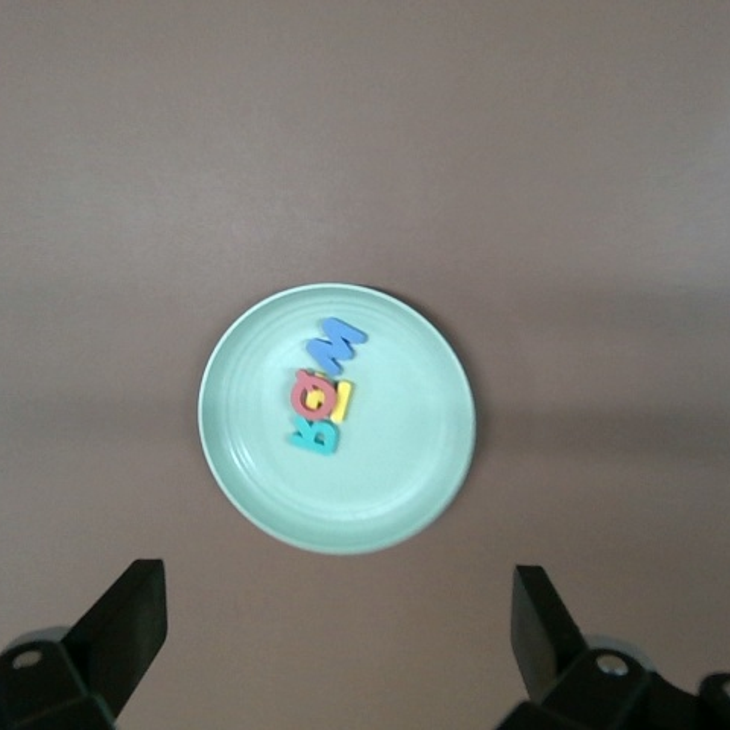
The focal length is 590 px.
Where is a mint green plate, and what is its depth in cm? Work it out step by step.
Pixel: (394, 472)
Edge pixels: (198, 418), (473, 418)
Apparent size = 473 - 198 = 275 px
True size ≈ 19.9 cm
Depth = focal length × true size / apparent size = 590 × 19.9 / 275 = 42.7 cm
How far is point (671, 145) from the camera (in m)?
0.388
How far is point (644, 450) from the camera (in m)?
0.427
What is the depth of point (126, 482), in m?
0.476
